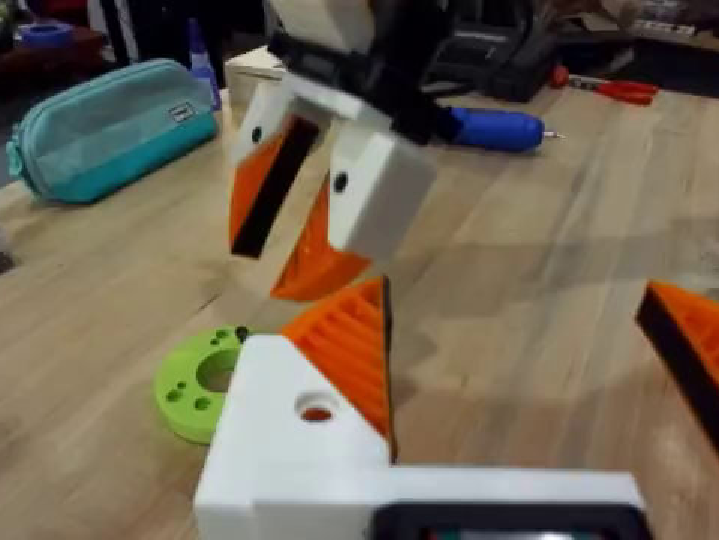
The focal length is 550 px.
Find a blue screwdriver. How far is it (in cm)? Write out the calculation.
Position in the image: (498, 129)
Edge pixels: (503, 150), (507, 111)
Apparent span = √((507 − 503)² + (150 − 111)²) = 39 px
Actual span ≈ 4.5 cm
Depth = focal length × actual span / apparent span = 550 × 4.5 / 39 = 63.5 cm
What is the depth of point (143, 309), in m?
0.432
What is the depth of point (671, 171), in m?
0.641
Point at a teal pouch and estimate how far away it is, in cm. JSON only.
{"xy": [105, 132], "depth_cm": 56.8}
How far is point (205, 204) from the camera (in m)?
0.559
